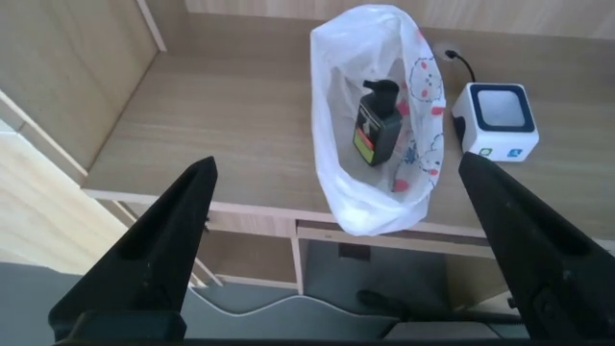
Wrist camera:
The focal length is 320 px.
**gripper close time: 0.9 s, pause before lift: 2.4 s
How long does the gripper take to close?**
The gripper takes 0.9 s to close.

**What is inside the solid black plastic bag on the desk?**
The bag is actually white with some reddish marks, and it holds a dark bottle.

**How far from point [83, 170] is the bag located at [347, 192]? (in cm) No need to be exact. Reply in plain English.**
About 41 cm, straight-line.

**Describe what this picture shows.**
A gripper's two dark fingers reach toward a wooden desk holding an open plastic bag with a dark bottle inside, next to a small white cube-shaped device.

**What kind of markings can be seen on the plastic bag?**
It has reddish spots and printed marks on its right side.

